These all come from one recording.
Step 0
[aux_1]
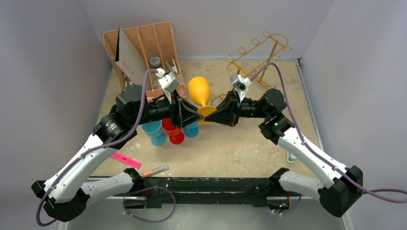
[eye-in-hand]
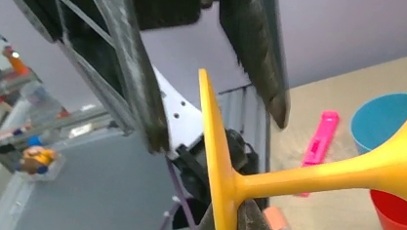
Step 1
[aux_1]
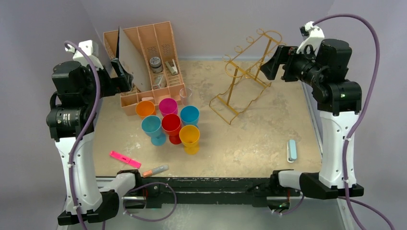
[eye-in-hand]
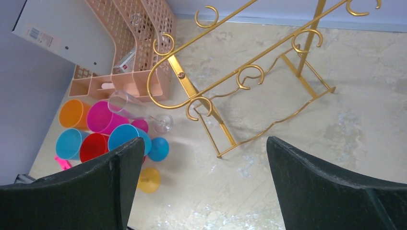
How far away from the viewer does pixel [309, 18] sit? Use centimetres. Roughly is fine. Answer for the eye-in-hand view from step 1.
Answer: Pixel [309, 18] sits about 61 cm away.
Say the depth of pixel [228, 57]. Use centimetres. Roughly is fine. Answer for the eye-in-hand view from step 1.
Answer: 65 cm from the camera.
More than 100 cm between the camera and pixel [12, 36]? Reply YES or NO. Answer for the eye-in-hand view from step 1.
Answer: NO
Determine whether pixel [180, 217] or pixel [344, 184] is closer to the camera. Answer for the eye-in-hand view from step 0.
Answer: Pretty sure it's pixel [344, 184].
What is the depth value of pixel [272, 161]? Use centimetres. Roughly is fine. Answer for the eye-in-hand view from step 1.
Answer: The depth is 14 cm.
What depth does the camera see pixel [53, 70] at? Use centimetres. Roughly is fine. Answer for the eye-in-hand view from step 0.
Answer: Looks like 107 cm.
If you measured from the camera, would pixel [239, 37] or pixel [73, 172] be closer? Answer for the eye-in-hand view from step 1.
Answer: Pixel [73, 172] is the nearer one.
